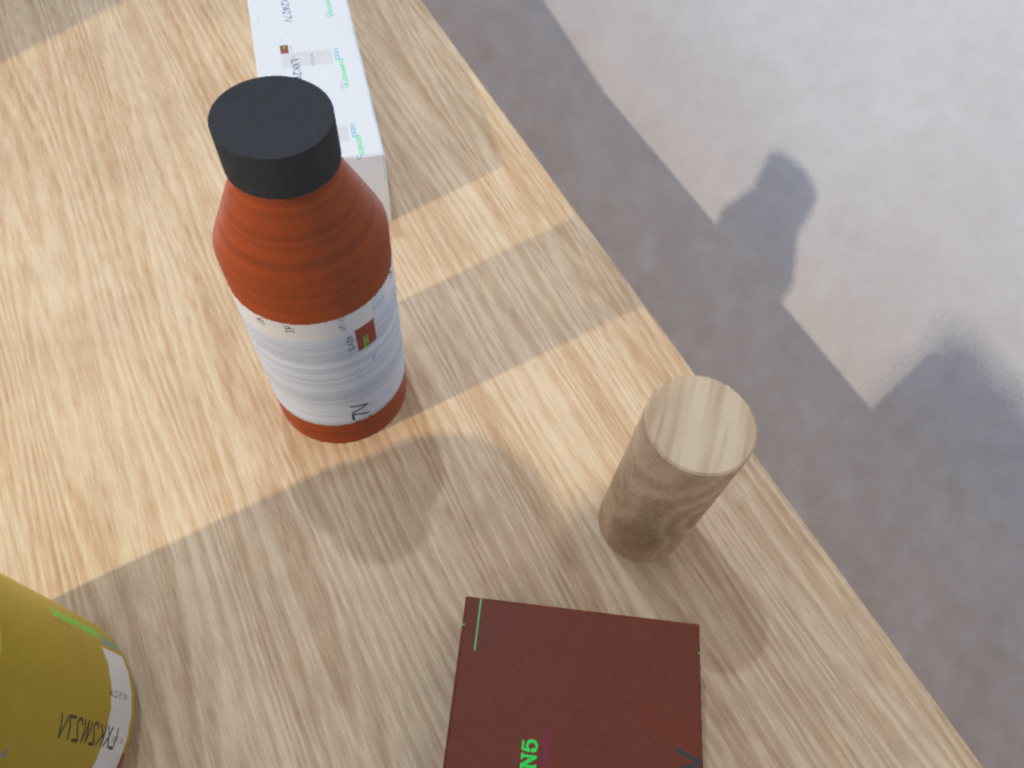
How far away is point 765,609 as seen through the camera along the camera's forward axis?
0.26m

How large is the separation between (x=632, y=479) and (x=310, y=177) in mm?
124

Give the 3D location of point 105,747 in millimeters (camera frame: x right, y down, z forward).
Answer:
(-113, 101, 205)

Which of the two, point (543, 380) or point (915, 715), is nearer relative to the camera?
point (915, 715)

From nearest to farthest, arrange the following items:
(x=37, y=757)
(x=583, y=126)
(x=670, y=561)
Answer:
(x=37, y=757), (x=670, y=561), (x=583, y=126)

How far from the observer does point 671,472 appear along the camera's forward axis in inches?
7.88

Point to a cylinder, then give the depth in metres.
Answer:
[675,466], 0.197 metres

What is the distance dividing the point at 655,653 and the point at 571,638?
0.083 ft

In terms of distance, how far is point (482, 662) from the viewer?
0.22 metres

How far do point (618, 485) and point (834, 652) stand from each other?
0.10 metres

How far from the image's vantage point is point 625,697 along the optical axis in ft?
0.70

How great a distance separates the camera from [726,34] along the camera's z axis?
380mm

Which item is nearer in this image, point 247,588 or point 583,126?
point 247,588

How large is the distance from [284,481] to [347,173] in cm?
12.3

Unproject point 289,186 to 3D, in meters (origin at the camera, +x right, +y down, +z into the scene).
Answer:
(-0.054, -0.048, 0.180)

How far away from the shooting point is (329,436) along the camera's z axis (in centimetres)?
27.4

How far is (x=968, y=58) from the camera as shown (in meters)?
0.27

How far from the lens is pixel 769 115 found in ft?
1.23
